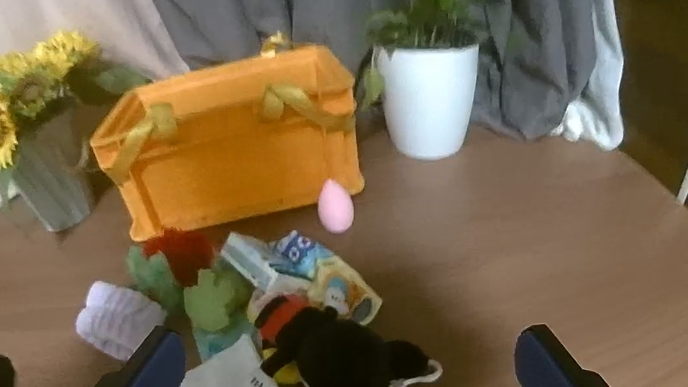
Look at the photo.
Query: Planning a pinch grasp on the white plant pot at [428, 84]: how wide is it?
(A) 11.7 centimeters (B) 25.1 centimeters (C) 5.4 centimeters
Result: A
